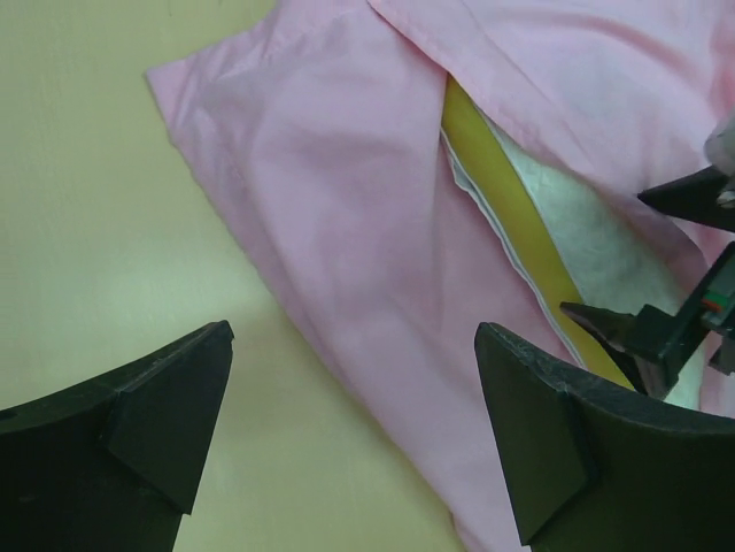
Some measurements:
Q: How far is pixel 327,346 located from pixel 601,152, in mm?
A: 220
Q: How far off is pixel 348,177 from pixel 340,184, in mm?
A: 7
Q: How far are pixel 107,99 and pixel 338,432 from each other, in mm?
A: 266
